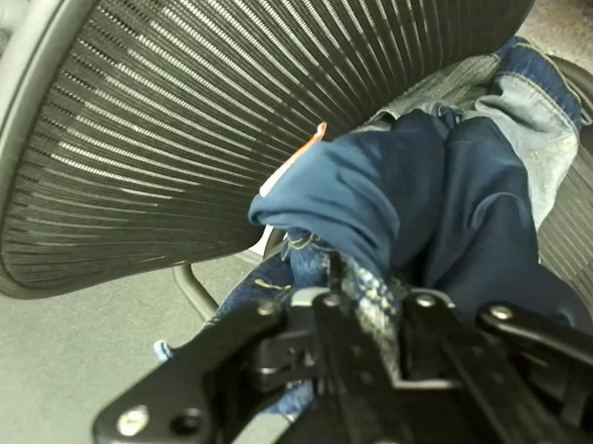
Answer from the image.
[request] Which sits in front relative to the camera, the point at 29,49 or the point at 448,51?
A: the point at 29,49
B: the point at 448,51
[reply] A
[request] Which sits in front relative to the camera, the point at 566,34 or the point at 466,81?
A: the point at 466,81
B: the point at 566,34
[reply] A
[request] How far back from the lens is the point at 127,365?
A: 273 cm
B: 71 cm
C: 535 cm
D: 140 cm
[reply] D
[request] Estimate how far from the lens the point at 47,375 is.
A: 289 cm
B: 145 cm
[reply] B
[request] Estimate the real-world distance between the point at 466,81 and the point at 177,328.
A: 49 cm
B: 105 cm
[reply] B
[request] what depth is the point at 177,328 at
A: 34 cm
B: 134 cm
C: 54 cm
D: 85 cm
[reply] B
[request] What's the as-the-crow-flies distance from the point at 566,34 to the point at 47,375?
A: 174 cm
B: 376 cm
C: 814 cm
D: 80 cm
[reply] A
